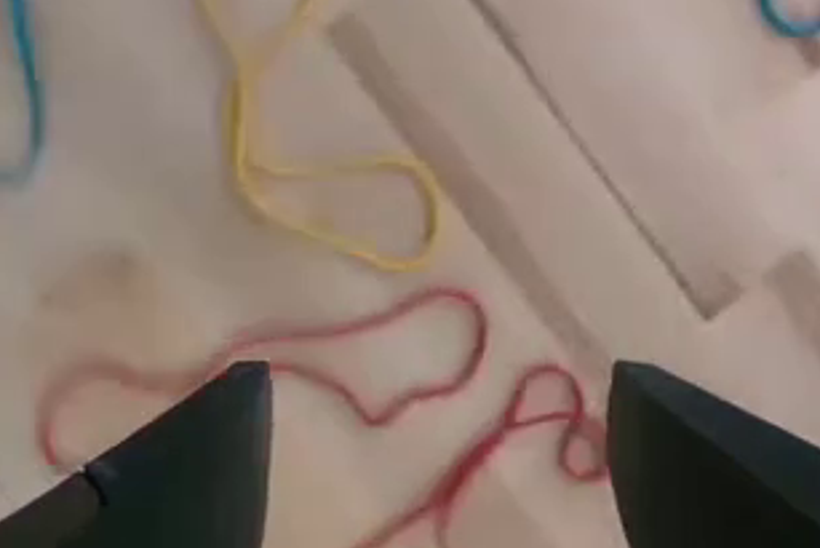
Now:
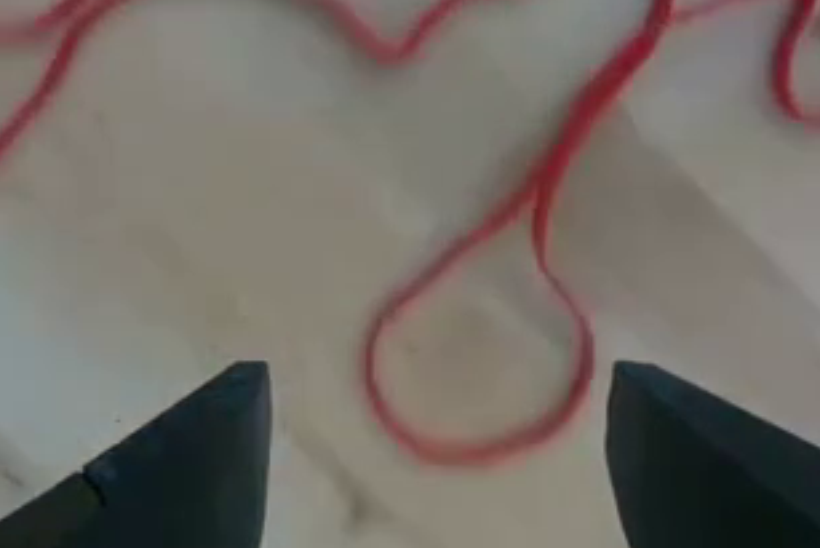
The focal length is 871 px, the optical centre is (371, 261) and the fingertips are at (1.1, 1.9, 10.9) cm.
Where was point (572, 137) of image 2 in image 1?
[462, 477]
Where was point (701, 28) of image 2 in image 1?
[529, 431]
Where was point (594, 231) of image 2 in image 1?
[468, 529]
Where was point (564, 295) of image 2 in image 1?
out of view
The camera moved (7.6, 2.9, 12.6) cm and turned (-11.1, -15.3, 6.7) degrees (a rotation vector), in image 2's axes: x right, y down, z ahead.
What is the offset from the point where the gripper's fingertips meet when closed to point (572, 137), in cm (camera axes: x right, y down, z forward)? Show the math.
Match in image 1: (462, 477)
Lens distortion: small
With the camera's turn undone = (462, 477) rotated by (11.1, 15.3, -6.7) degrees = (720, 286)
Disparity in y = 286 − 137 = 149 px
Pixels from centre = 286 − 261 = 25 px
Depth = (focal length × move down − pixels from centre × move ahead) / disparity = (871 × 2.9 − 25 × 12.6) / 149 = (2525.9 − 315) / 149 = 2210.9 / 149 = 14.8 cm
Right of the camera = (x − centre x) × depth / focal length = (572 − 371) × 14.8 / 871 = 3.4 cm
Down from the camera = (y − centre y) × depth / focal length = (137 − 261) × 14.8 / 871 = -2.1 cm
Offset = (right, down, depth) − fingertips = (3.4, -2.1, 14.8) − (1.1, 1.9, 10.9) = (2.3, -4.0, 3.9) cm
Between the fingers? no
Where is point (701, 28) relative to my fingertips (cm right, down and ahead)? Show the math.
Match in image 1: (529, 431)
Lens distortion: small
With the camera's turn undone = (529, 431) rotated by (11.1, 15.3, -6.7) degrees = (794, 232)
Disparity in y = 232 − 28 = 204 px
Pixels from centre = 232 − 261 = -29 px
Depth = (focal length × move down − pixels from centre × move ahead) / disparity = (871 × 2.9 − (-29) × 12.6) / 204 = (2525.9 − (-365.4)) / 204 = 2891.3 / 204 = 14.2 cm
Right of the camera = (x − centre x) × depth / focal length = (701 − 371) × 14.2 / 871 = 5.4 cm
Down from the camera = (y − centre y) × depth / focal length = (28 − 261) × 14.2 / 871 = -3.8 cm
Offset = (right, down, depth) − fingertips = (5.4, -3.8, 14.2) − (1.1, 1.9, 10.9) = (4.3, -5.7, 3.3) cm
Between the fingers? no
